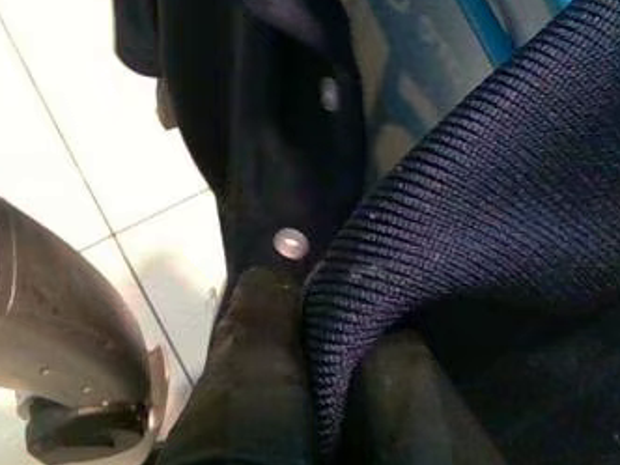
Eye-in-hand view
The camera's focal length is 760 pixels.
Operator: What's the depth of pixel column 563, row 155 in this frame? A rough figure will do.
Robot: Roughly 0.08 metres
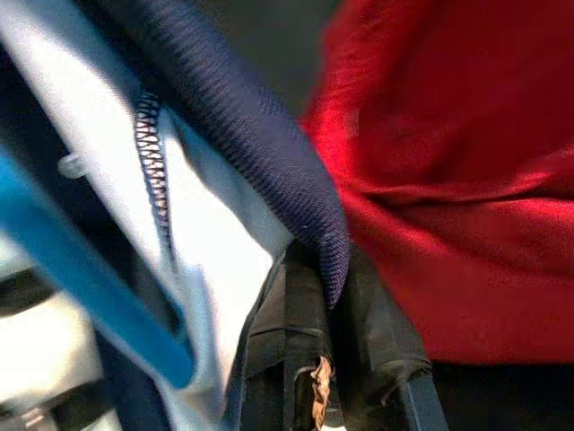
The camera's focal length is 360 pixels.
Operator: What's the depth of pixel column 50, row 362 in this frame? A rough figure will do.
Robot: Roughly 0.61 metres
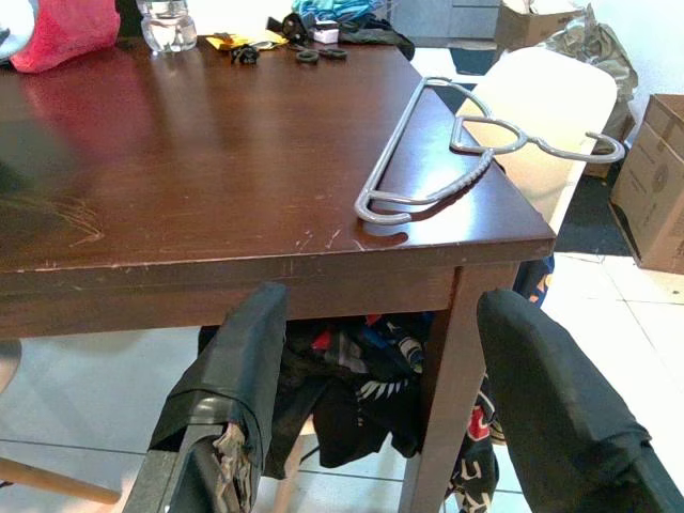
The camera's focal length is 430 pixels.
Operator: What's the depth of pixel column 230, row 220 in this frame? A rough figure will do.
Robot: Roughly 0.28 metres
